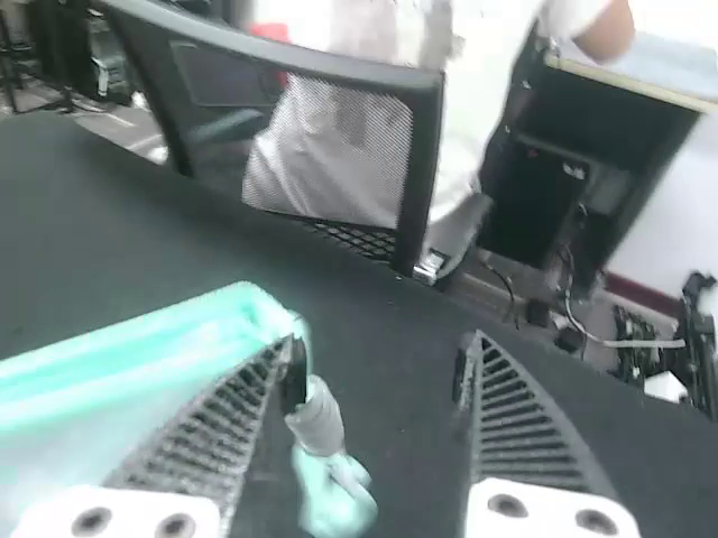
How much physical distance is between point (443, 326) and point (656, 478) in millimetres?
188

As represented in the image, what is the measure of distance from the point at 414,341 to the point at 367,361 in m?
0.048

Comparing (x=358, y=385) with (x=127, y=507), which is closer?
(x=127, y=507)

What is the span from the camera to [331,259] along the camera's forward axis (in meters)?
0.502

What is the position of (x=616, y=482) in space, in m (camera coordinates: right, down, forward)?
(0.185, 0.155, 0.358)

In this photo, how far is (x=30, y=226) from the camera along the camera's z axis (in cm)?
50.1

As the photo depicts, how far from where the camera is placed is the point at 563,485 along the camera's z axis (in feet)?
0.279

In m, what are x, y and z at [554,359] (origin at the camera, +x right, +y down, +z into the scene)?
(0.171, 0.083, 0.433)

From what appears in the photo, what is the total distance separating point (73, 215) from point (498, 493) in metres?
0.543

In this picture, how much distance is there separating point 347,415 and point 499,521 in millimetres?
312

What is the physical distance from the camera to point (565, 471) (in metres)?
0.088

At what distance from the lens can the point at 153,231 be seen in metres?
0.512

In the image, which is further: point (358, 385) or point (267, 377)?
point (358, 385)

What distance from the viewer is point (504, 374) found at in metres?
0.111

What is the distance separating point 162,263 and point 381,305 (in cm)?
20.9

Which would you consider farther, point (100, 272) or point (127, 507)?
point (100, 272)

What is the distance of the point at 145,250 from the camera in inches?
19.29

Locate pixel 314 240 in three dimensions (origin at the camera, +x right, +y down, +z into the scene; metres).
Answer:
(-0.039, -0.021, 0.520)

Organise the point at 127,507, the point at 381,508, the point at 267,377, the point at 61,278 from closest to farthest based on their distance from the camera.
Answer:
1. the point at 127,507
2. the point at 267,377
3. the point at 381,508
4. the point at 61,278

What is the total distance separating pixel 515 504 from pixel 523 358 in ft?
1.231

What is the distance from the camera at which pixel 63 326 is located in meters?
0.415

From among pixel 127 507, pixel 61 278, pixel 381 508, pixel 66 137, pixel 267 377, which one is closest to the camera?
pixel 127 507

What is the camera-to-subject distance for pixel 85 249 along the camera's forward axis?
19.09 inches
